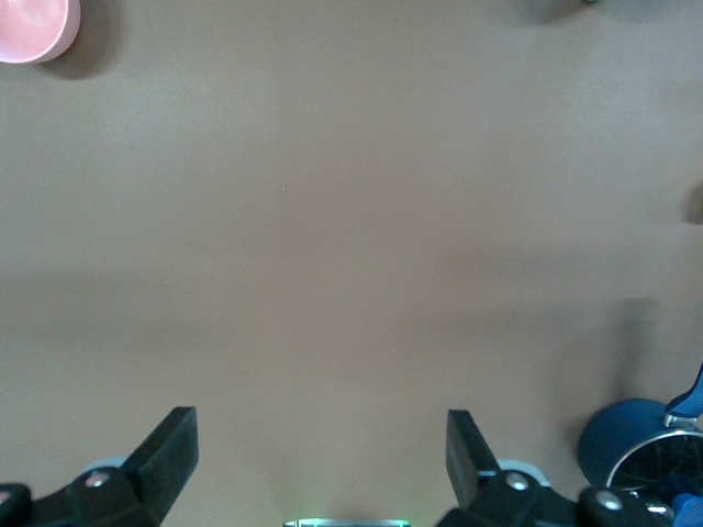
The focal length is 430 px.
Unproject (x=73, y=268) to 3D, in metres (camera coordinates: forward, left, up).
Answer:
(0.566, 0.378, -0.004)

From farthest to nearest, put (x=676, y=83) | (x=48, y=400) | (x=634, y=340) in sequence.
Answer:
(x=48, y=400) → (x=634, y=340) → (x=676, y=83)

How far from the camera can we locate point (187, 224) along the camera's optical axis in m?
0.55

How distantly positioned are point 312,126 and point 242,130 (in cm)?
8.6

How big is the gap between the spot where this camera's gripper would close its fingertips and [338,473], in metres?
0.54

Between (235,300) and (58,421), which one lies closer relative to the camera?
(235,300)

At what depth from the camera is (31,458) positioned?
25.19 inches

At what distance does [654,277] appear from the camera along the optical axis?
0.55 metres

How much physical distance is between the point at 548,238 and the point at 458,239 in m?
0.12

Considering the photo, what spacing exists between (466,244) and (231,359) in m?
0.36

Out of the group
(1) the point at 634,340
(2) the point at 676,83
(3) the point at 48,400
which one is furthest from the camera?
(3) the point at 48,400

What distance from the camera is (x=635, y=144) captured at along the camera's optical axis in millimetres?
513

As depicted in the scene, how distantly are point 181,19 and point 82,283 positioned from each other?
0.36 metres

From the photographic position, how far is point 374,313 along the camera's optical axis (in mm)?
572

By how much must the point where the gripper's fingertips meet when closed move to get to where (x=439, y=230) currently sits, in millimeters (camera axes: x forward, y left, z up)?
(380, -120, 105)

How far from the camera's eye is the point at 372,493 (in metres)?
0.64

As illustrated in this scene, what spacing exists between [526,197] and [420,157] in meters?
0.14

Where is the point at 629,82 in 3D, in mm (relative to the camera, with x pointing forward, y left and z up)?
(497, -326, 215)

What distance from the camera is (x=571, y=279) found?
0.56 m

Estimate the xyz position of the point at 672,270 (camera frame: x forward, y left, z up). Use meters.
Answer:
(0.550, -0.416, -0.007)

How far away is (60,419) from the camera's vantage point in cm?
62.3

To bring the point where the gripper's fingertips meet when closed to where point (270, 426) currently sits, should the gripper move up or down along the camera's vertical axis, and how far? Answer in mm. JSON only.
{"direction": "down", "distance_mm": 176}

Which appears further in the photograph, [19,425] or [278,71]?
[19,425]

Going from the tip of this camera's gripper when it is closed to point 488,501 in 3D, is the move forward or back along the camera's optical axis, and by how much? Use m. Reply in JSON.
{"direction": "back", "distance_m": 0.066}

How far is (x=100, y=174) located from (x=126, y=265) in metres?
0.12

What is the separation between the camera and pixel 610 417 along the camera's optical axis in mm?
581
